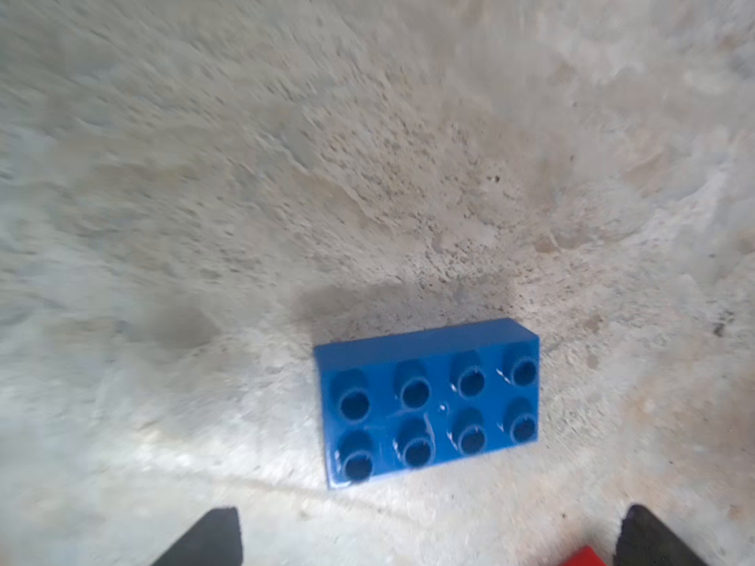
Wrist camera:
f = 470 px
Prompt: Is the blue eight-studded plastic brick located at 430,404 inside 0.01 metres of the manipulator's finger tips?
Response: no

